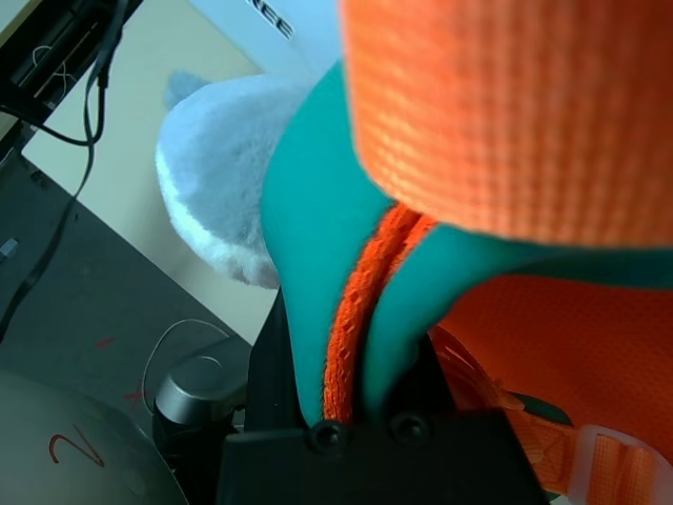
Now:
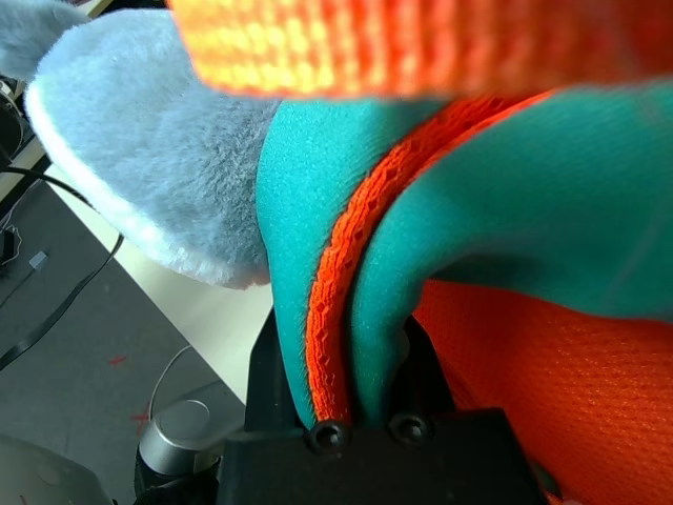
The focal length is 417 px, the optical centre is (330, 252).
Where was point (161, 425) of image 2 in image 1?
[176, 379]
